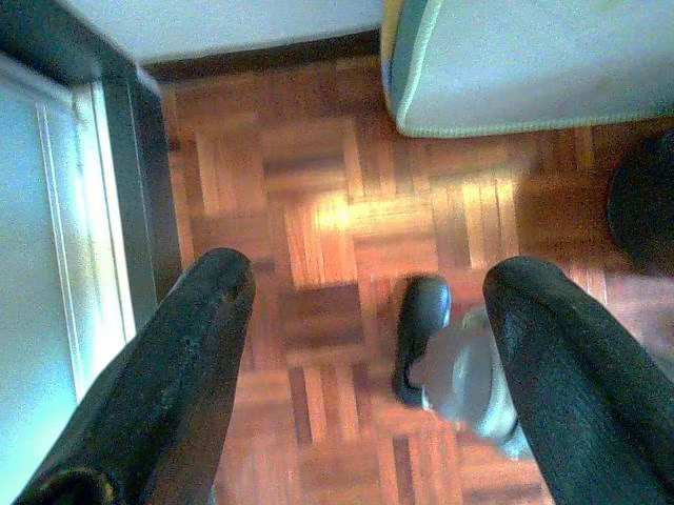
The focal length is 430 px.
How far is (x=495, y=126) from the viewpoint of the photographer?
613 millimetres

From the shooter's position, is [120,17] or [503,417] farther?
[120,17]

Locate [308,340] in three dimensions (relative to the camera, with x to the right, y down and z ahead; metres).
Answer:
(-0.047, 0.140, 0.675)

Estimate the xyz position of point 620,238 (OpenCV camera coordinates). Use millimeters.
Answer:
(423, -21, 625)

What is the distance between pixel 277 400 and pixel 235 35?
54.1cm

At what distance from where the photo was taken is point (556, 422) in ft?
0.24

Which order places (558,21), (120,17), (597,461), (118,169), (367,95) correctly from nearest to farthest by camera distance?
(597,461)
(558,21)
(120,17)
(118,169)
(367,95)

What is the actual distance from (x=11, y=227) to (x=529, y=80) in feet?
1.91

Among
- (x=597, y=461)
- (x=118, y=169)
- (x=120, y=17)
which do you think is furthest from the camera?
(x=118, y=169)

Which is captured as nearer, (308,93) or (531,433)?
(531,433)

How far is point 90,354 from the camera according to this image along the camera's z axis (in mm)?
561

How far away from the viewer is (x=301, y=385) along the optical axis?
0.68 metres

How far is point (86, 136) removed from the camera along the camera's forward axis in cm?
57.1

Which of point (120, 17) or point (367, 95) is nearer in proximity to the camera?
point (120, 17)

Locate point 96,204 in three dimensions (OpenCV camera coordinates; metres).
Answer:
(-0.327, -0.065, 0.572)

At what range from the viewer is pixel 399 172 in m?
0.66

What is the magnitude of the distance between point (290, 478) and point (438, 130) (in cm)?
59.1

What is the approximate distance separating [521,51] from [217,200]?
0.47 m

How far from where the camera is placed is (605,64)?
0.41 metres

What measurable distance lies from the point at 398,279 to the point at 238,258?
0.58 m

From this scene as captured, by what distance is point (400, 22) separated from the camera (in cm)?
38.0

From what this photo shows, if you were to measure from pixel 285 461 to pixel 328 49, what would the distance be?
643 millimetres

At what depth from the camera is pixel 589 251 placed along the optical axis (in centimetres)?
66.4
